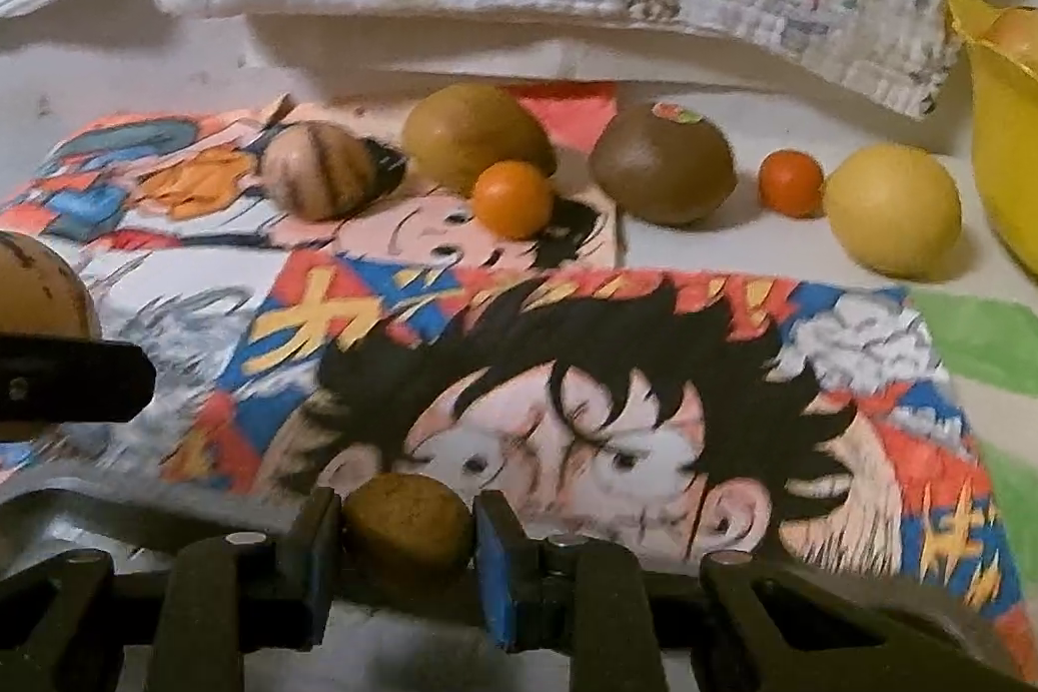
[request] How wide is the small orange seen at (x=511, y=197), for grasping purposes (m)?
[reply] 0.036 m.
[request] Is the yellow fruit seen at (x=890, y=201) or is the kiwi seen at (x=662, y=161) the farther one from the camera?
[reply] The kiwi.
